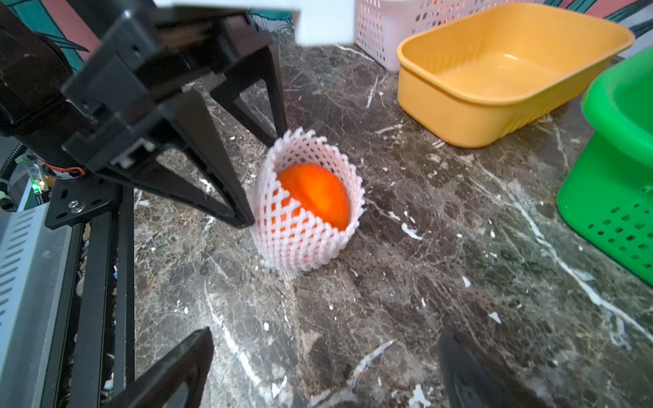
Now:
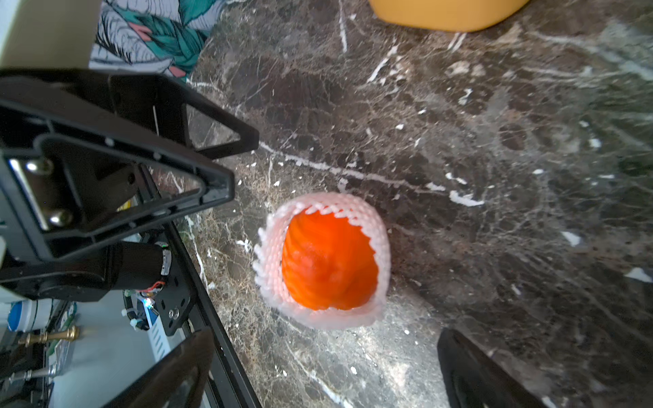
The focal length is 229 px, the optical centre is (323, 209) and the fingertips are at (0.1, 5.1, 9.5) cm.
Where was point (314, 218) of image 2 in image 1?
[315, 167]
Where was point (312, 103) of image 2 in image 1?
[328, 121]
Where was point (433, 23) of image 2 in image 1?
[429, 125]
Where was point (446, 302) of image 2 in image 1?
[371, 295]
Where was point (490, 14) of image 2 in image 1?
[462, 139]
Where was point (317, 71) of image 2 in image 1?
[342, 106]
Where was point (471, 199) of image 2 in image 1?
[414, 233]
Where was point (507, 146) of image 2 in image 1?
[446, 213]
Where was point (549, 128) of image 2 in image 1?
[472, 215]
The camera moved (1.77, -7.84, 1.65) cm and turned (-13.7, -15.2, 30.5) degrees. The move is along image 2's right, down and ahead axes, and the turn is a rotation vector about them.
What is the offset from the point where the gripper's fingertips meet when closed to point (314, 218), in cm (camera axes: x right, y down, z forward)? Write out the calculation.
In image 1: (315, 167)
Lens distortion: small
Without the rotation = (315, 167) rotated by (13.7, 15.2, -30.5) degrees = (338, 102)
Disparity in y = 102 - 218 = -116 px
Pixels from centre = 102 - 209 = -107 px
Depth = (focal length * move down - pixels from centre * move ahead) / disparity = (229 * (-7.84) - (-107) * 1.65) / (-116) = (-1795.36 - (-176.55)) / (-116) = -1618.81 / (-116) = 14.0 cm
Right of the camera = (x - centre x) * depth / focal length = (314 - 323) * 14.0 / 229 = -0.6 cm
Down from the camera = (y - centre y) * depth / focal length = (218 - 209) * 14.0 / 229 = 0.6 cm
Offset = (right, down, depth) - fingertips = (-0.6, 0.6, 14.0) - (0.1, 5.1, 9.5) = (-0.7, -4.5, 4.5) cm
Between the fingers? no
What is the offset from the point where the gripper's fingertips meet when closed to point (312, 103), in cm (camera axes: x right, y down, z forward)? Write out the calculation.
In image 1: (328, 121)
Lens distortion: small
Without the rotation = (328, 121) rotated by (13.7, 15.2, -30.5) degrees = (323, 46)
Disparity in y = 46 - 103 = -57 px
Pixels from centre = 46 - 209 = -163 px
Depth = (focal length * move down - pixels from centre * move ahead) / disparity = (229 * (-7.84) - (-163) * 1.65) / (-57) = (-1795.36 - (-268.95)) / (-57) = -1526.41 / (-57) = 26.8 cm
Right of the camera: about -1.3 cm
Down from the camera: about -11.7 cm
Offset = (right, down, depth) - fingertips = (-1.3, -11.7, 26.8) - (0.1, 5.1, 9.5) = (-1.4, -16.8, 17.3) cm
Between the fingers? no
